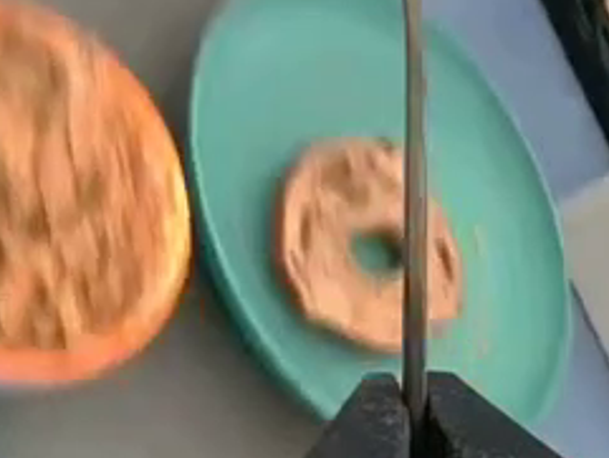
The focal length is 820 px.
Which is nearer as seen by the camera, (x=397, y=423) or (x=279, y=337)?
(x=397, y=423)

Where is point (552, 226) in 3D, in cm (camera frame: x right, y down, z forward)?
(14.8, -0.1, 48.7)

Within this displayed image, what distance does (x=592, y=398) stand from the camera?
0.52 meters

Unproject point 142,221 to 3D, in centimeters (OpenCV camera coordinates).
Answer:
(-5.3, -0.2, 27.2)

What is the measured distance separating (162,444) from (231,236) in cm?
9.5

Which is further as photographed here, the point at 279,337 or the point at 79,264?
the point at 279,337

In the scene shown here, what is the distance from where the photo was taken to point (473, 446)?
79 mm

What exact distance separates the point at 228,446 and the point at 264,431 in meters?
0.02

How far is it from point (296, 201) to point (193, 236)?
55mm

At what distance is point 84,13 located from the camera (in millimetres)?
365

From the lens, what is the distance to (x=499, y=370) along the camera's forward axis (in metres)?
0.45

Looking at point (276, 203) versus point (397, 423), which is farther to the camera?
point (276, 203)

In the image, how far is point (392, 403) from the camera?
0.09m

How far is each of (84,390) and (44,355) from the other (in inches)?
2.52

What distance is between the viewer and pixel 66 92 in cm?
25.7

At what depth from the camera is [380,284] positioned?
389 millimetres

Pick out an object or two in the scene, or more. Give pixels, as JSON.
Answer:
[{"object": "thin metal spoon", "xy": [415, 120]}]

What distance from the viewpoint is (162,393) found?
316 mm
